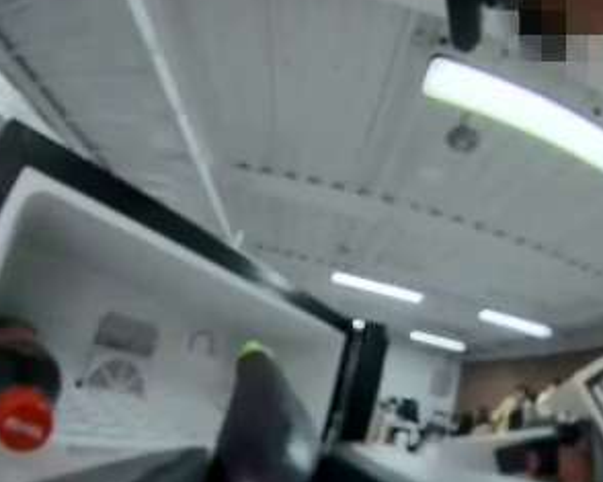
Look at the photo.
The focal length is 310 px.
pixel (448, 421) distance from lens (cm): 579
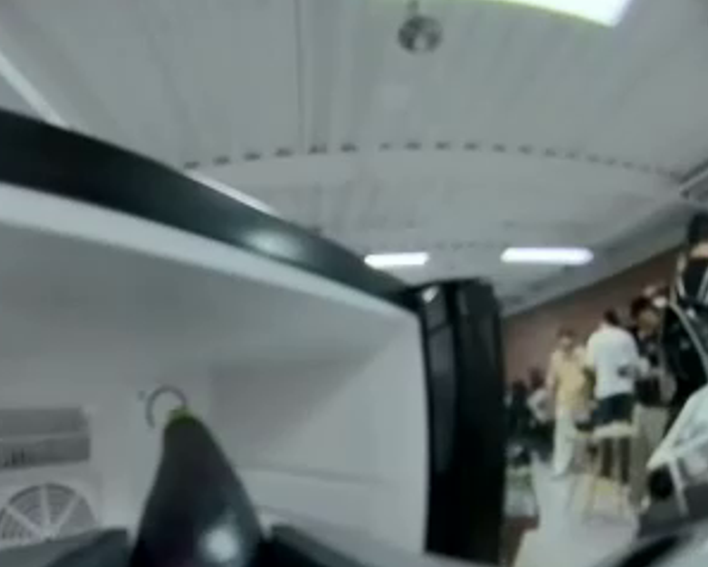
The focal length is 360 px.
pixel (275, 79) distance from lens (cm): 197
